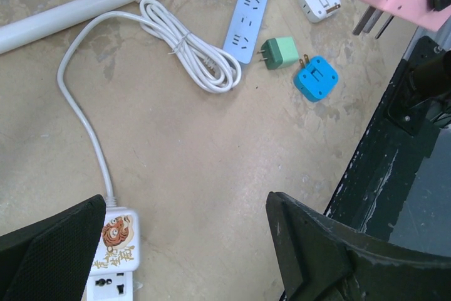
estimated width of the green plug (centimetres): 5.0
the green plug at pixel (279,51)–the power strip at pixel (247,18) distance (centimetres): 6.7
range to the green plug (centimetres): 40.1
the power strip at pixel (247,18) depth from viewpoint (centimetres): 39.6
